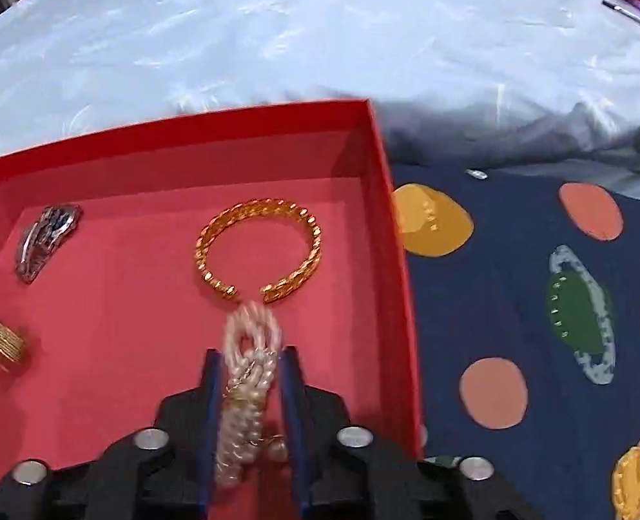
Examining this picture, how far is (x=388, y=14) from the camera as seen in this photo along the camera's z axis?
0.282m

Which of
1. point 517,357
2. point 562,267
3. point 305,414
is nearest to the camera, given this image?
point 305,414

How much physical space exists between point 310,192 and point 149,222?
0.294 feet

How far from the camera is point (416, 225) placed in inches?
7.62

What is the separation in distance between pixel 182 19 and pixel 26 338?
0.301 meters

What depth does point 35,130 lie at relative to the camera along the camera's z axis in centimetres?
21.9

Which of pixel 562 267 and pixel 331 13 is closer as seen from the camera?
pixel 562 267

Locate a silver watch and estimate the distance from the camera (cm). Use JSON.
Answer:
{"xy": [48, 241], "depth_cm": 19.3}

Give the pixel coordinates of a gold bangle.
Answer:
(258,250)

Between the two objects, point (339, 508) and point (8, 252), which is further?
point (8, 252)

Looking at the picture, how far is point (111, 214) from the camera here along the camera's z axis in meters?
0.210

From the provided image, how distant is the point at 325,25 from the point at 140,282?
0.230 meters

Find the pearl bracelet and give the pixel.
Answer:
(245, 399)

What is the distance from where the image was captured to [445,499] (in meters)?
0.066

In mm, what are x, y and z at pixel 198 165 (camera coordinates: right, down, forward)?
(-64, -51, 204)

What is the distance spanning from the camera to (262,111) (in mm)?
182

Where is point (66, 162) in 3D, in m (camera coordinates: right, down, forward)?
(-0.146, -0.059, 0.195)

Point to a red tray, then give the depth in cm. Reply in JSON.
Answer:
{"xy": [396, 250], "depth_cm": 12.8}

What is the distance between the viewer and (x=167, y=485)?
62mm

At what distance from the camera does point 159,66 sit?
0.246 meters

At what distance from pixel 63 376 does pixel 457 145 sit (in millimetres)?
244
